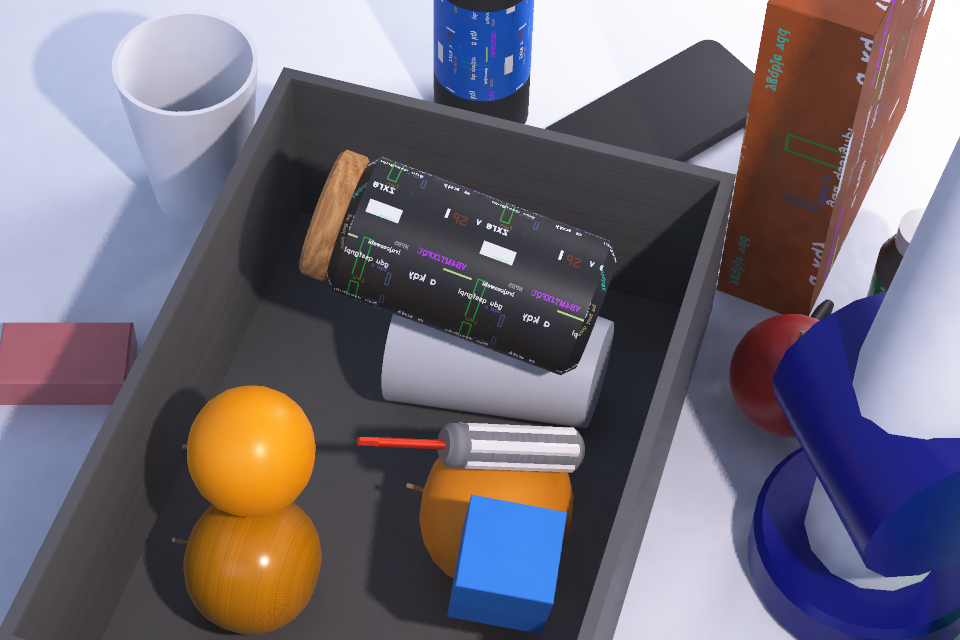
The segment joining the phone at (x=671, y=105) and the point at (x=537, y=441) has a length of 0.346 m.
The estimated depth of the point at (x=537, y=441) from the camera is 1.014 m.
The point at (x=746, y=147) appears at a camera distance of 1.104 m.
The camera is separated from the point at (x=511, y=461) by 1.010 m.
